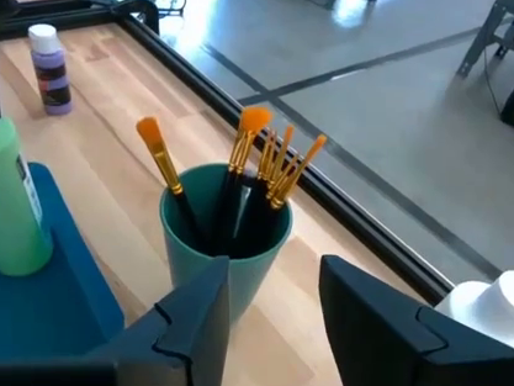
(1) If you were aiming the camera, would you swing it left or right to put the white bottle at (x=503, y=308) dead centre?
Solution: right
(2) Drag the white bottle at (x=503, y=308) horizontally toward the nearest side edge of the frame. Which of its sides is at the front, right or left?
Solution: right
